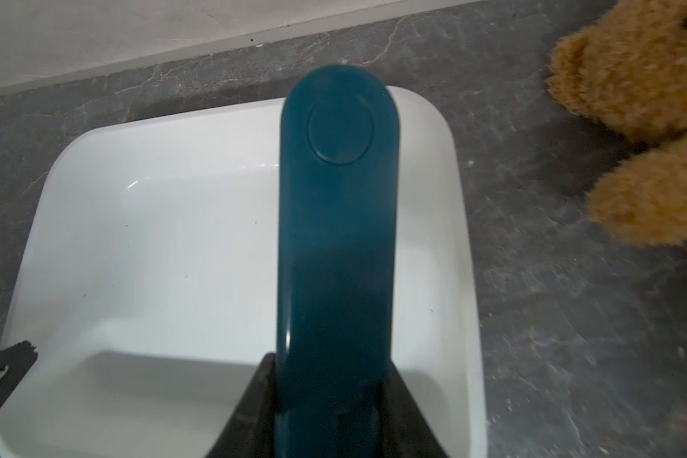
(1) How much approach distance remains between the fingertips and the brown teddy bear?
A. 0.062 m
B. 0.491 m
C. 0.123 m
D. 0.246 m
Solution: C
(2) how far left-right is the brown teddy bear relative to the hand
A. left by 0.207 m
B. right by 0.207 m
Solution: B
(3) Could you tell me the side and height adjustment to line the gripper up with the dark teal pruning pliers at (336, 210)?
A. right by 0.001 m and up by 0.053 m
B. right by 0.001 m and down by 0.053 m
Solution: A
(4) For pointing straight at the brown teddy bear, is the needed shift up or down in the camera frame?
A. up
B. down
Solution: A
